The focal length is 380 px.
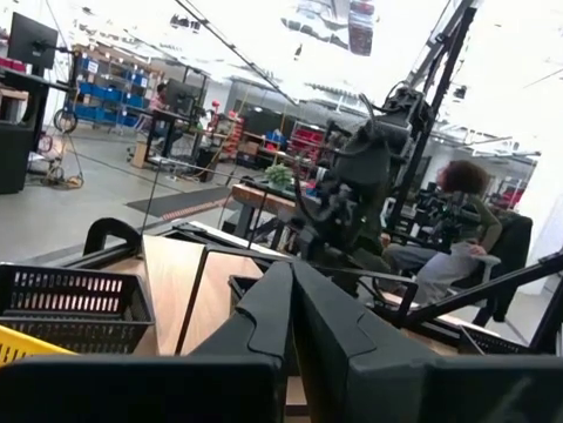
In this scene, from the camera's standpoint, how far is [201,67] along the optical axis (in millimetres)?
4889

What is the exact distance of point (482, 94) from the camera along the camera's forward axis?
14.848 ft

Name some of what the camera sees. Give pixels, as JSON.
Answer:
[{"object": "person", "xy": [459, 229]}]

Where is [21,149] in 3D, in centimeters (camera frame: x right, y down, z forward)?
(-215.0, -51.0, 300.8)

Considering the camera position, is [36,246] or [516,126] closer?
[36,246]

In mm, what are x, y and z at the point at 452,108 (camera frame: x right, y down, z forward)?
(2022, -1221, 4615)

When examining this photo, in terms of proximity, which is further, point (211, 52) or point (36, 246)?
point (211, 52)

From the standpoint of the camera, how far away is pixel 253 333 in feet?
0.21

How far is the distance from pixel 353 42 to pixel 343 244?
466.3 cm

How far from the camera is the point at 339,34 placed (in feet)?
15.16

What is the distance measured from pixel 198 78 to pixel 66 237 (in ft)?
10.08

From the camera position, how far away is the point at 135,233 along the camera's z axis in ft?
2.12

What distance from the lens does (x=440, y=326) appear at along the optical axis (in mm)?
741

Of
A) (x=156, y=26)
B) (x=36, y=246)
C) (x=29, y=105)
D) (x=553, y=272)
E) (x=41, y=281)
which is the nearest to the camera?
(x=41, y=281)

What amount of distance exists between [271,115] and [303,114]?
0.41 meters

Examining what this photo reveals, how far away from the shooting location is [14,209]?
2.78 meters

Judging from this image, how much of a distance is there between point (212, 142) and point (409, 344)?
5109 millimetres

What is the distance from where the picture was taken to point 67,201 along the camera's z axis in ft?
10.80
